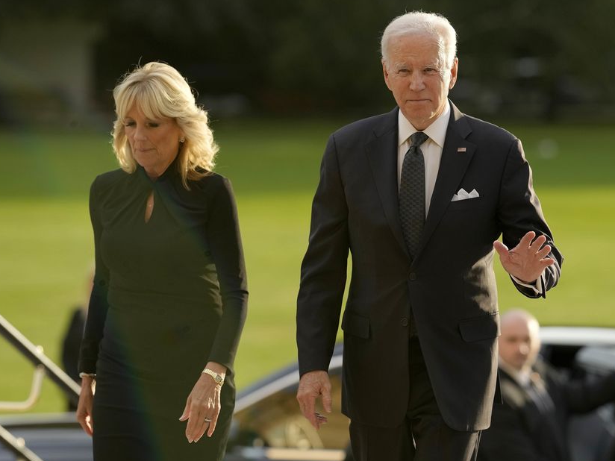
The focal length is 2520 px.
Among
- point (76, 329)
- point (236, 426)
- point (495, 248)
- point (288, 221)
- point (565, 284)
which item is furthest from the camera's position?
point (288, 221)

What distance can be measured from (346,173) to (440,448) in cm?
81

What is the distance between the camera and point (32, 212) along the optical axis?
6078 cm

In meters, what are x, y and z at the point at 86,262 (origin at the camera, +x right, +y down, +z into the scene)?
(-4.08, 0.58, 46.52)

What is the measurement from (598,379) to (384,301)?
255 inches

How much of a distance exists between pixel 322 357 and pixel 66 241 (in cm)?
4528

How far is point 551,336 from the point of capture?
47.9 feet

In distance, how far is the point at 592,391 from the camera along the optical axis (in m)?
13.1

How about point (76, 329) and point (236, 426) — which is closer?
point (236, 426)

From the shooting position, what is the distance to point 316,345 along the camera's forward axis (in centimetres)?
695

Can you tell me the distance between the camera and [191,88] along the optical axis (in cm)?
761

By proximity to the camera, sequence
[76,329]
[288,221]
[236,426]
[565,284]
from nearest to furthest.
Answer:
[236,426] < [76,329] < [565,284] < [288,221]

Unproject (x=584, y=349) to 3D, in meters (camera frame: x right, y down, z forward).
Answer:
(1.59, 0.68, 14.46)

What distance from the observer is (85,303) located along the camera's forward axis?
17710mm

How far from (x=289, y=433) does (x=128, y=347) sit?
6047mm

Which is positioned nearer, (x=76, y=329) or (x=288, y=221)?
(x=76, y=329)

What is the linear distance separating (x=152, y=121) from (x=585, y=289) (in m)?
34.4

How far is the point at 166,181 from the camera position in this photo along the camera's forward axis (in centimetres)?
763

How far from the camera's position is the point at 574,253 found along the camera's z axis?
48539mm

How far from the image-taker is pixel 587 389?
43.3ft

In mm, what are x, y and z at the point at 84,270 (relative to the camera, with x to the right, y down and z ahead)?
(-3980, 713, 45112)

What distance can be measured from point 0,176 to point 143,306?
228 ft

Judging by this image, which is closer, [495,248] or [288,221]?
[495,248]
